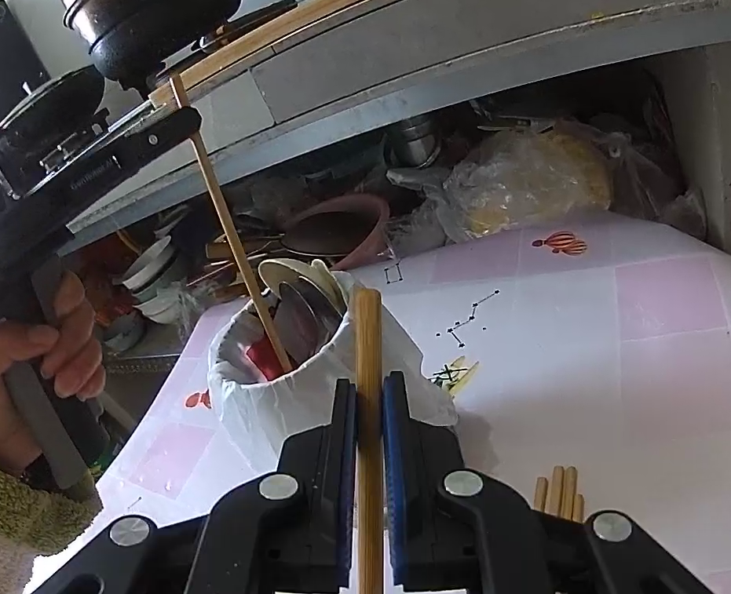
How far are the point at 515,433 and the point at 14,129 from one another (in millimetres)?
1002

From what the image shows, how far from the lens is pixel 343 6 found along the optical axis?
12.93 inches

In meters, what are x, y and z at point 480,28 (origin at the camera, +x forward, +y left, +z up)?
(0.303, -0.084, 0.193)

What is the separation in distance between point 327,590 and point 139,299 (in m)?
1.017

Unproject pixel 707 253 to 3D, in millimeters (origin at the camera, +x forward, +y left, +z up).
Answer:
(378, -329, 38)

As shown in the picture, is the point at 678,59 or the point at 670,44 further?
the point at 678,59

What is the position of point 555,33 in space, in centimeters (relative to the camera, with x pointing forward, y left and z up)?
(28.8, -13.6, 18.6)

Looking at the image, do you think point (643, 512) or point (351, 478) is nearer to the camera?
point (351, 478)

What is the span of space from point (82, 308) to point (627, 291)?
0.425 meters

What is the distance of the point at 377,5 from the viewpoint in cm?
31.3

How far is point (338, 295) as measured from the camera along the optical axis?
0.912 ft

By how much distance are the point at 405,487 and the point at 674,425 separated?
29.5 cm

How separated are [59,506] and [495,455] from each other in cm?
30.2

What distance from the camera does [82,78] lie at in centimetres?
79.4

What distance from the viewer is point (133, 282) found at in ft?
3.089

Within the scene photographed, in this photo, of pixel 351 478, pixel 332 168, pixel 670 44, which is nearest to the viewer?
pixel 351 478

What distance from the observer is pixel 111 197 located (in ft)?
1.764

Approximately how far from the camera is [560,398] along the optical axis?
351 millimetres

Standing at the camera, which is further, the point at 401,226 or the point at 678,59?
the point at 401,226

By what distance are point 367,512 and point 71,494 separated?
219 millimetres

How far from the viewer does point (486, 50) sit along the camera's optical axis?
0.313m

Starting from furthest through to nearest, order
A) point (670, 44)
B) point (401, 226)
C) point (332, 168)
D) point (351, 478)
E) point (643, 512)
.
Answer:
point (332, 168)
point (401, 226)
point (670, 44)
point (643, 512)
point (351, 478)

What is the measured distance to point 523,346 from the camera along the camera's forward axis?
40.9cm
